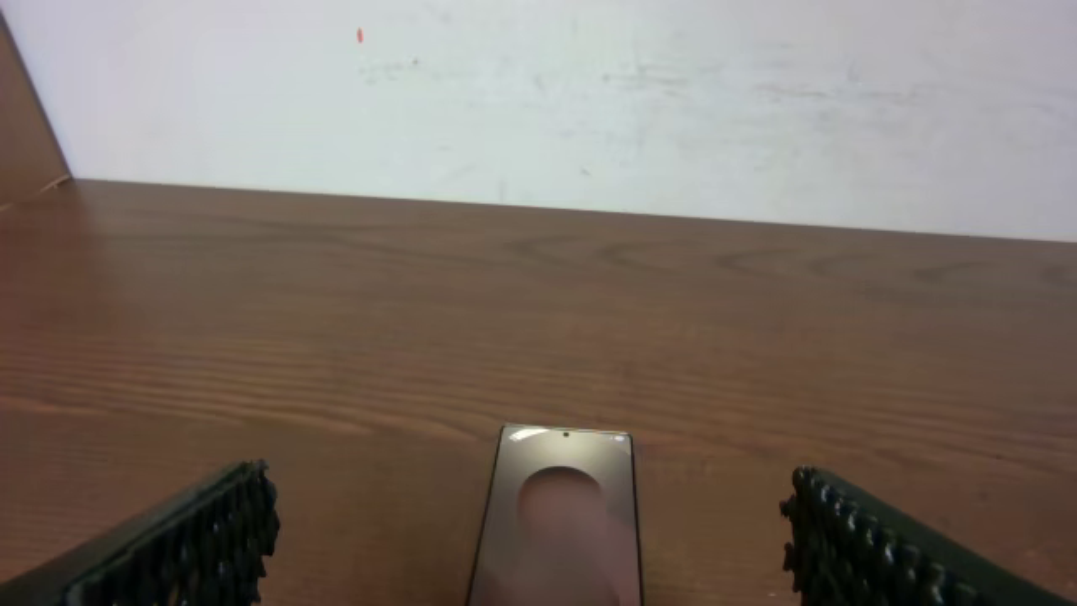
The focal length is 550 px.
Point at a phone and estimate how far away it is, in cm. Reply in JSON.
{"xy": [559, 539], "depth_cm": 26.3}
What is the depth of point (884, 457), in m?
0.324
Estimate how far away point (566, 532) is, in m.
0.265
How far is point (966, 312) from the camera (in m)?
0.472
